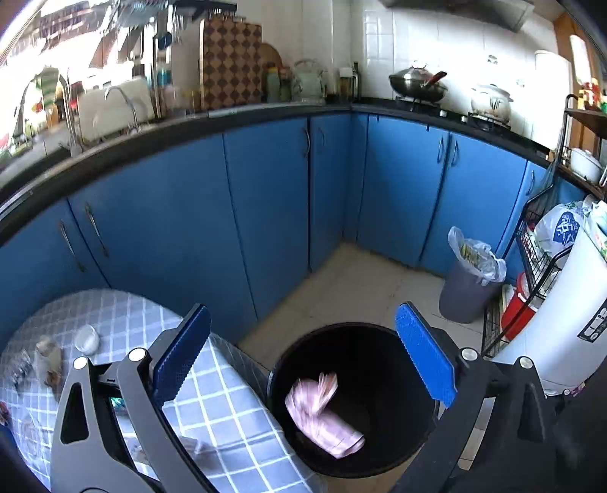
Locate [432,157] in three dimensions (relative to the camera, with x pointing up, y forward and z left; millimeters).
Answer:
(366, 831, -544)

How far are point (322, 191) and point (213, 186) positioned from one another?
53.8 centimetres

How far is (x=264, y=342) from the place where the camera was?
0.85 meters

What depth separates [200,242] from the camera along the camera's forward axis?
54.0 cm

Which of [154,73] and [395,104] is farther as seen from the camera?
[395,104]

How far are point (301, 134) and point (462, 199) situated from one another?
2.400ft

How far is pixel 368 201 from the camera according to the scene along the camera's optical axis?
1.14 meters

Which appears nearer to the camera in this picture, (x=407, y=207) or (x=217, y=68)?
(x=217, y=68)

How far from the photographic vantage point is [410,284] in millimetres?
1098

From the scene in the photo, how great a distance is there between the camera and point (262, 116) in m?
0.56

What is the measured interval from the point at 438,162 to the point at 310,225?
24.28 inches

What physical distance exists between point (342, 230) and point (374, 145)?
19.78 inches

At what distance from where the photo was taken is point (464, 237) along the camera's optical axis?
906mm

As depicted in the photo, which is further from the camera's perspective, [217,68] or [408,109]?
[408,109]

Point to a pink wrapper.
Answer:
[323, 413]

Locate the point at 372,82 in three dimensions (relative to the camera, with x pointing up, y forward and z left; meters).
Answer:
(1.059, 1.218, -0.454)

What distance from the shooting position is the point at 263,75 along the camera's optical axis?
0.99m

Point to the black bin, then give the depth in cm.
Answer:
(379,334), 30.9 cm

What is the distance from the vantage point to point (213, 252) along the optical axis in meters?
0.59
